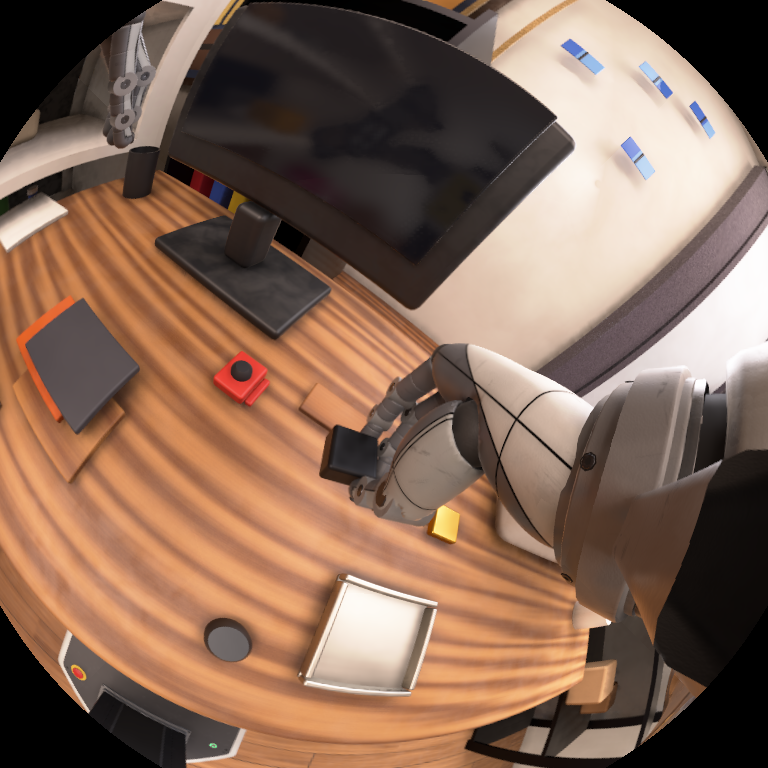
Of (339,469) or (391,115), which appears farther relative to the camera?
(391,115)

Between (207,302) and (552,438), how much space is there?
40.8 cm

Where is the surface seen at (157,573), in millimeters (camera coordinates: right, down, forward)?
(-197, 165, 129)

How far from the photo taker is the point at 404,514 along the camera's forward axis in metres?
0.10

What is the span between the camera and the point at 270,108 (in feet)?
0.61

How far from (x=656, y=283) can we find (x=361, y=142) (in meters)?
1.20

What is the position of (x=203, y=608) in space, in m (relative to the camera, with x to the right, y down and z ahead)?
(-0.159, 0.197, 0.136)

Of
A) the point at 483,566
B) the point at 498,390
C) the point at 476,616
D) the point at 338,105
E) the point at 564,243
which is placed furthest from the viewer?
the point at 564,243

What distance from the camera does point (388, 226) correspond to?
0.901ft

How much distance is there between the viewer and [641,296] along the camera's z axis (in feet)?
2.22

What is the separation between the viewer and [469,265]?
954mm

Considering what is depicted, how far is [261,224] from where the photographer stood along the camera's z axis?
300mm

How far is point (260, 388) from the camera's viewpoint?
290mm

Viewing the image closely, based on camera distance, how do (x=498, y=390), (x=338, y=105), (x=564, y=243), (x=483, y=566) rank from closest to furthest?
(x=498, y=390)
(x=338, y=105)
(x=483, y=566)
(x=564, y=243)

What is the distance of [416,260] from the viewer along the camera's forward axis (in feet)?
0.96

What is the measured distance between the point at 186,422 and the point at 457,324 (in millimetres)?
1098

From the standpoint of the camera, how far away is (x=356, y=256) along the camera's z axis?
0.31 metres

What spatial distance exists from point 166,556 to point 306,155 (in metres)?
0.45

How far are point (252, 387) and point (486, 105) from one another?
40.5 centimetres

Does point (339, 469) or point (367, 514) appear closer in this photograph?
point (339, 469)

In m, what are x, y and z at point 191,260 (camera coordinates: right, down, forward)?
(-0.292, -0.188, 0.302)

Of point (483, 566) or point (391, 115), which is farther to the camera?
point (483, 566)

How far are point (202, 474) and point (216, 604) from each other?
0.13 meters
